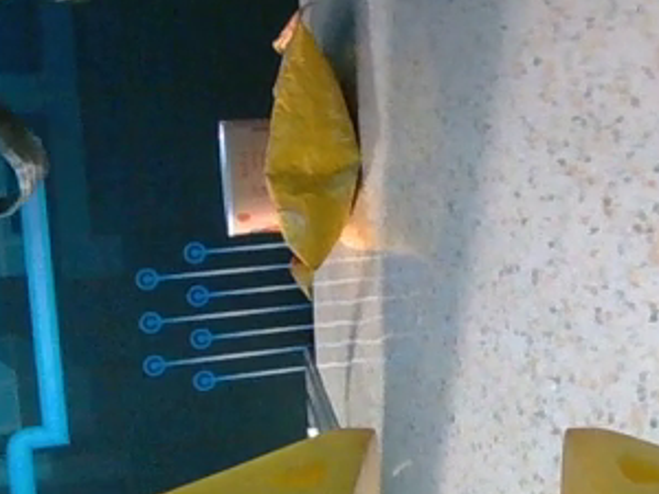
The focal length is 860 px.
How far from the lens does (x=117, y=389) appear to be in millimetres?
742

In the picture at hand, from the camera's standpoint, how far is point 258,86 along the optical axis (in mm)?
713

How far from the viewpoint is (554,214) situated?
19.6 cm

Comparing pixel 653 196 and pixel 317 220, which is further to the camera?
pixel 317 220

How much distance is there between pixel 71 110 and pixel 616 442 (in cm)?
66.2

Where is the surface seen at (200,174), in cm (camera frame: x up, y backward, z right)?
(6.0, -72.0, -10.2)

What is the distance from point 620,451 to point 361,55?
346 millimetres

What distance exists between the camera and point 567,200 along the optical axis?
0.19 m

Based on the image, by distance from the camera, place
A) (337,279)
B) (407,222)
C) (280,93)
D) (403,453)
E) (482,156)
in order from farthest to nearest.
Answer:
(337,279) > (280,93) > (403,453) > (407,222) > (482,156)

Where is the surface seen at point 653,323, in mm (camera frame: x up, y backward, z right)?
(-14, -155, 60)

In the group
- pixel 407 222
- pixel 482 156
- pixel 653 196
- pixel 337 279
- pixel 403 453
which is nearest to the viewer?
pixel 653 196

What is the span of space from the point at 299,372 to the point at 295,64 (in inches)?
15.90

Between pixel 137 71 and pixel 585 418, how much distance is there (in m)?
0.57

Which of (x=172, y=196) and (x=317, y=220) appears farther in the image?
(x=172, y=196)

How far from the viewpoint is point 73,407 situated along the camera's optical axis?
29.10 inches

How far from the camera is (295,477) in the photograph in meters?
0.08

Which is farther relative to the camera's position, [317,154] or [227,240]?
[227,240]

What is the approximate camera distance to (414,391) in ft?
1.18

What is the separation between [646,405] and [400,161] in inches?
7.89

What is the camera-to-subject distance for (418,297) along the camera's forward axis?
337 mm

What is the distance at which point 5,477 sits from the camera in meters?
0.74

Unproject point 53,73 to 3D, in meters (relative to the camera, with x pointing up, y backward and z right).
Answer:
(0.135, -0.686, -0.210)

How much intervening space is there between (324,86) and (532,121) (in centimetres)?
22.5
